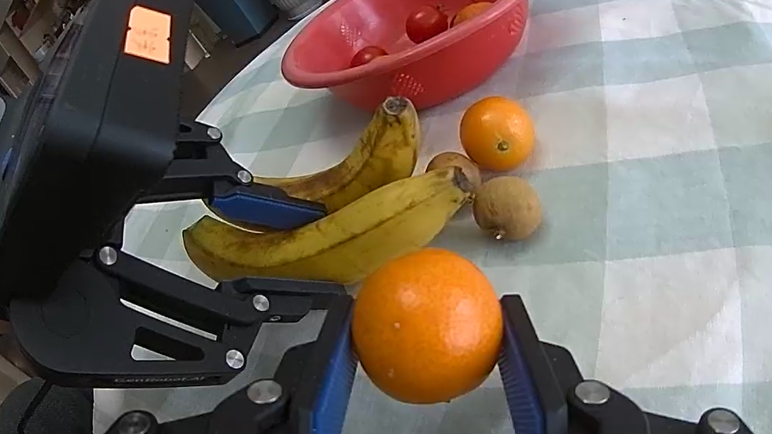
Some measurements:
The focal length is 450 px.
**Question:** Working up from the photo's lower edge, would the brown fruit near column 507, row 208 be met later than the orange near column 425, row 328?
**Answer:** yes

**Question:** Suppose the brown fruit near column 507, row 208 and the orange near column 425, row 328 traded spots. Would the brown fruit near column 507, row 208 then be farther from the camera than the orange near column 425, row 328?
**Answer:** no

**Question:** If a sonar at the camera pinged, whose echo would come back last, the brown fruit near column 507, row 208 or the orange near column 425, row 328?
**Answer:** the brown fruit

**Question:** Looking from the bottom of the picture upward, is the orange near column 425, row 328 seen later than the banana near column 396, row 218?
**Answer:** no

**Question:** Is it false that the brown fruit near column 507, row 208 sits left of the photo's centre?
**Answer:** yes

